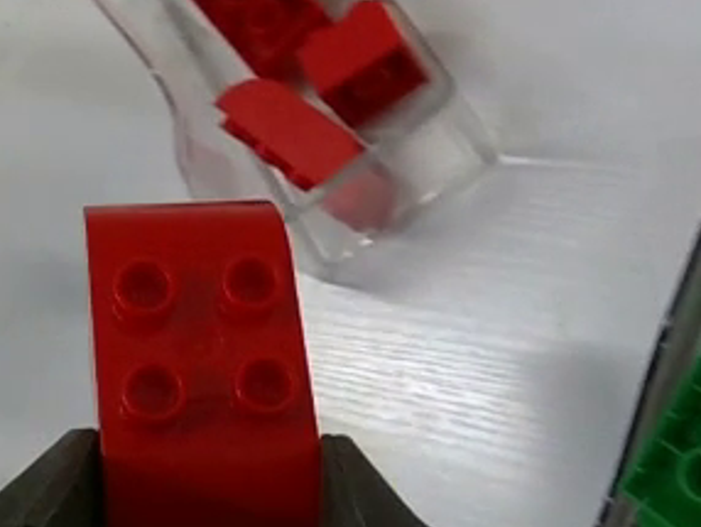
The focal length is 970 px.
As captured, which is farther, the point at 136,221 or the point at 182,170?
the point at 182,170

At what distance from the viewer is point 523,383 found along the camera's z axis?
30.4 cm

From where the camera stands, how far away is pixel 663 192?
30.0cm

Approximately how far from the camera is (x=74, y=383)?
0.368 metres

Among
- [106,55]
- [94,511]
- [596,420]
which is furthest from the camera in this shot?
[106,55]

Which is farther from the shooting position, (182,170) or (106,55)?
(106,55)

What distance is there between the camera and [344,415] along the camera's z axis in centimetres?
32.4

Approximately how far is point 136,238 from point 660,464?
15.3 cm

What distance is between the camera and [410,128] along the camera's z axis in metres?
0.335

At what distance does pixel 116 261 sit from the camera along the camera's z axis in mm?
144

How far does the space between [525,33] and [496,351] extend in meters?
0.104

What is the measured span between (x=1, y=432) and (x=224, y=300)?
0.898 ft

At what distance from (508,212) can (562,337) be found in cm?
4.4

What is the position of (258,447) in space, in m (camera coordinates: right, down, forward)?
(-0.013, 0.026, 0.135)

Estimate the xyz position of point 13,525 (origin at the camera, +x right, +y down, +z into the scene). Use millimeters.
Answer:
(-36, 28, 98)

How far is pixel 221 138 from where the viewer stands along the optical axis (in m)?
0.362

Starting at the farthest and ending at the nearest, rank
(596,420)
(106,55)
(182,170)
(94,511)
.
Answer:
1. (106,55)
2. (182,170)
3. (596,420)
4. (94,511)

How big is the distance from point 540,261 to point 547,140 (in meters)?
0.039

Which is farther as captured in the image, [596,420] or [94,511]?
[596,420]

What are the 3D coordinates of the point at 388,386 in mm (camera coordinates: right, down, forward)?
(12, 41, 320)

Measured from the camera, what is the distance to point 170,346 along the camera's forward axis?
0.139 m

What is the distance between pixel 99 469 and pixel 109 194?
26.1 cm

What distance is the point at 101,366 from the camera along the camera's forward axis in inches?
5.33
